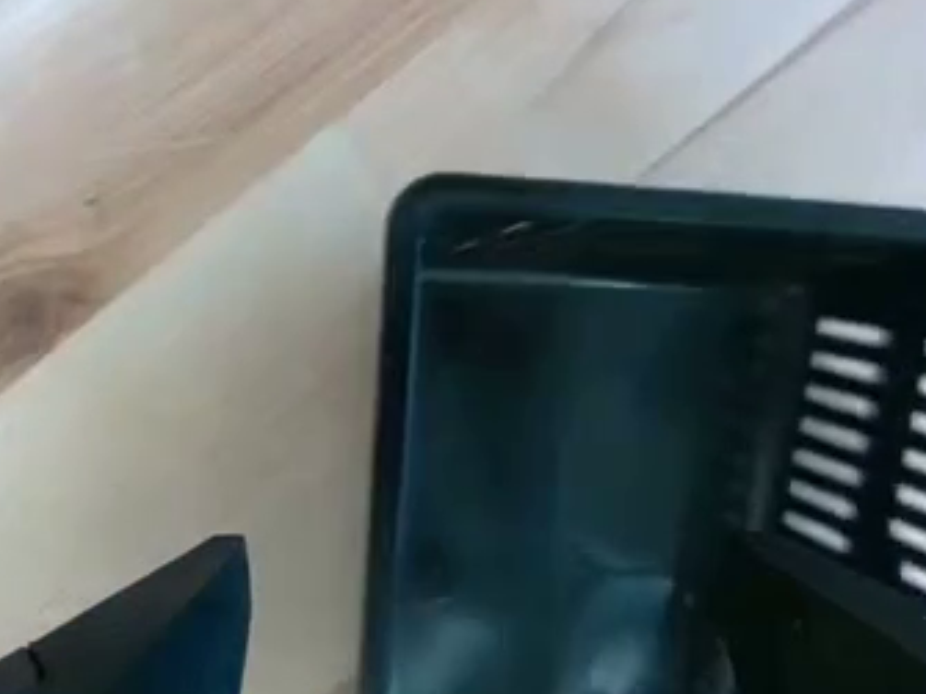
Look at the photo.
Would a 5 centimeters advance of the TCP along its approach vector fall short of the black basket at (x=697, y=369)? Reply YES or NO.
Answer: YES.
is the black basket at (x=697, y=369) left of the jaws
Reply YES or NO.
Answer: NO.
